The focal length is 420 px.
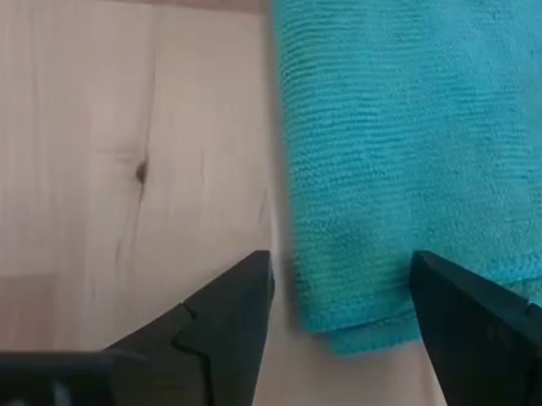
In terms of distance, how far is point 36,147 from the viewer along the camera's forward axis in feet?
0.33

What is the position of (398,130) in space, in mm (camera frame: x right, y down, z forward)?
(37, -21, 119)

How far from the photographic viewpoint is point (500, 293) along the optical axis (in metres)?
0.08

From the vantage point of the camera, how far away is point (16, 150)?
0.10m

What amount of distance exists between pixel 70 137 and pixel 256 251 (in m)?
0.05

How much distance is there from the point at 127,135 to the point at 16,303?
45 millimetres

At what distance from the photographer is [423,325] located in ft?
0.31

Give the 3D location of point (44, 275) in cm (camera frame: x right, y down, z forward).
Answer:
(-5.1, 1.6, 9.7)

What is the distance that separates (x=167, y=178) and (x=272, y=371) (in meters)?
0.05

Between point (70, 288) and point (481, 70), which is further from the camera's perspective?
point (481, 70)

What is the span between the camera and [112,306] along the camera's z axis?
0.325 ft

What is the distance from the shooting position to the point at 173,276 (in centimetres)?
10.3

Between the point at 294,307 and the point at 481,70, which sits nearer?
the point at 294,307

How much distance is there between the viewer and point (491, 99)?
0.13m

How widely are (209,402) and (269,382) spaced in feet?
0.15

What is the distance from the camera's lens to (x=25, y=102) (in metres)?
0.10

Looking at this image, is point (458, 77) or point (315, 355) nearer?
point (315, 355)

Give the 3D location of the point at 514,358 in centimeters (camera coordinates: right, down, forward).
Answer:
(3.7, 2.4, 6.1)

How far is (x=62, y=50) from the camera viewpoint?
0.349ft

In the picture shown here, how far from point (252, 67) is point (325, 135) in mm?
28
